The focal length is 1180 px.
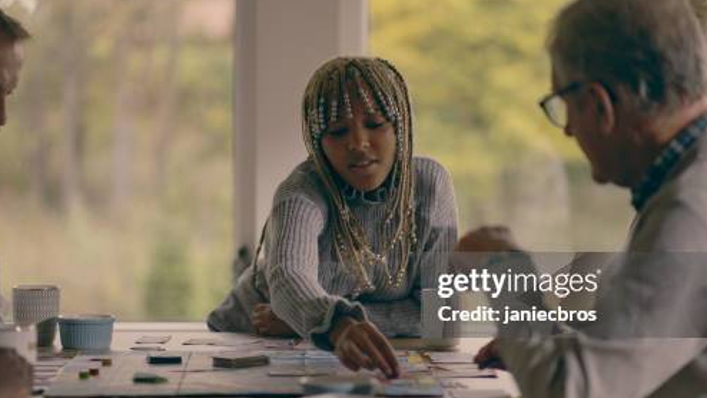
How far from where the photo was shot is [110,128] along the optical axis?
366 cm

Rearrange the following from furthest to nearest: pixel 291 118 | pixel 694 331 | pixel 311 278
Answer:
pixel 291 118, pixel 311 278, pixel 694 331

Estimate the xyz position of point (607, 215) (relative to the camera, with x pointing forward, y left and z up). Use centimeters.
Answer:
(371, -80, -5)

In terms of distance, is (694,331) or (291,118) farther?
(291,118)

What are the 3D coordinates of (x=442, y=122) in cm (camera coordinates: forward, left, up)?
(368, -28, 24)

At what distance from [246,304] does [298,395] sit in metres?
0.89

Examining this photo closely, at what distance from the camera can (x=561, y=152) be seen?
368 cm

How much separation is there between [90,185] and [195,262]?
40 cm

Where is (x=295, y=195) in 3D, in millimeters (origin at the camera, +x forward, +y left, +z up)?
(2589, 127, 8)

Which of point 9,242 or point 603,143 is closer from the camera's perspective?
point 603,143

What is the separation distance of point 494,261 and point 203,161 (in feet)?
6.16

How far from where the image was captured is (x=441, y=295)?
252 centimetres

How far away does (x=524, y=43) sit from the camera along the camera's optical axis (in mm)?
3672

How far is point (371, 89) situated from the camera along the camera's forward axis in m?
2.67

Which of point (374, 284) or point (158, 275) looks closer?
point (374, 284)

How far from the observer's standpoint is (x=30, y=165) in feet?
12.0

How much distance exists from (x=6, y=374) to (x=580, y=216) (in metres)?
2.36

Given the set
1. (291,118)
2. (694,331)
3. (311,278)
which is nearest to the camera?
(694,331)

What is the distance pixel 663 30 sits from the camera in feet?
5.38

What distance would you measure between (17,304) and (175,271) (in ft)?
4.16

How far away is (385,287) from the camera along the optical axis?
8.79 feet

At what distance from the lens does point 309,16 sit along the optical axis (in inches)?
137

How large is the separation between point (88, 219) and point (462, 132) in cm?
120
